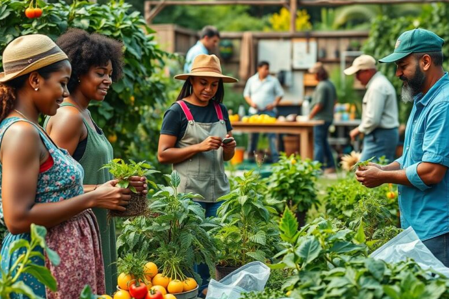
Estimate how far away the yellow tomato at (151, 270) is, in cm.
330.1
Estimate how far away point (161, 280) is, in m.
3.287
